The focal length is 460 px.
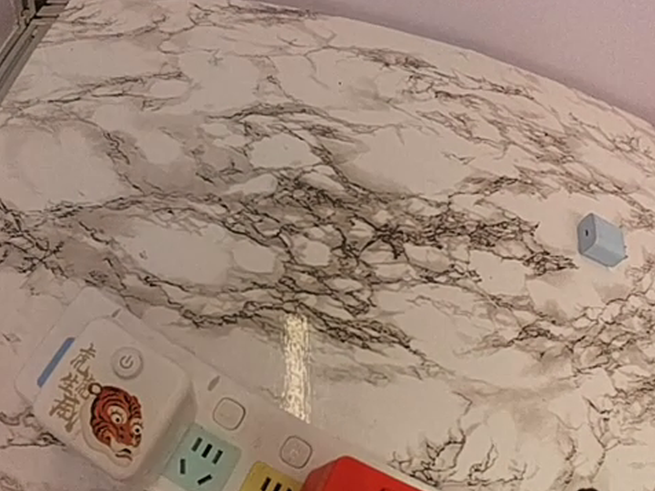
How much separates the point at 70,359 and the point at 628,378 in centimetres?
42.6

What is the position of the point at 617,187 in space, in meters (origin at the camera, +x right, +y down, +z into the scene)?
(0.354, -0.078, 0.494)

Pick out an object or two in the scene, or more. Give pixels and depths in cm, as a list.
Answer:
- table [333,193]: 37.1 cm

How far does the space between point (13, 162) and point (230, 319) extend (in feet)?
0.739

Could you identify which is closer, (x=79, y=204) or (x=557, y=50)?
(x=79, y=204)

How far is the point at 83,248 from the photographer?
0.968 feet

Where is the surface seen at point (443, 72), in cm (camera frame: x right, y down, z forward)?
(13.2, -20.5, 51.0)

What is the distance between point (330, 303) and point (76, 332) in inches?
6.66

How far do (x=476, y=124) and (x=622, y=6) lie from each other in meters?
0.308

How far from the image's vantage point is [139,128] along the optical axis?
36.0cm

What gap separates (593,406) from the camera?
1.066 ft

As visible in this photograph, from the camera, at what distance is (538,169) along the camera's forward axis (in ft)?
1.514

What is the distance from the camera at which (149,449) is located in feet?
0.543

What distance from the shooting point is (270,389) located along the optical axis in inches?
10.92

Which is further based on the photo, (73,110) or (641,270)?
(641,270)

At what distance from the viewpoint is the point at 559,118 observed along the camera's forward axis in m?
0.534

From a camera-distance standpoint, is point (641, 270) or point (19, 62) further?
point (641, 270)

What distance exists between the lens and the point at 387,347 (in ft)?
1.024
